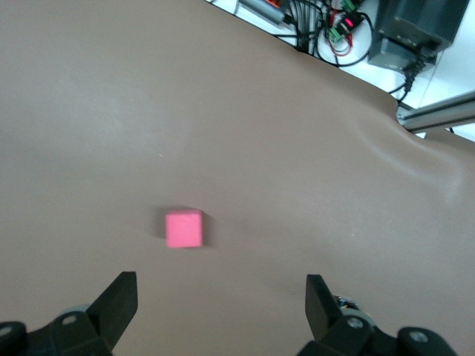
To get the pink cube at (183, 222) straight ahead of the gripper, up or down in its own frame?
Down
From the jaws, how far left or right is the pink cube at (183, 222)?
9.1cm left
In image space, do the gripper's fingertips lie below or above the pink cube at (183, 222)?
Below
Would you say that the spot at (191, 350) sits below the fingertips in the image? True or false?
True
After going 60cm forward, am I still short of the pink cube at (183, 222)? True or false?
False
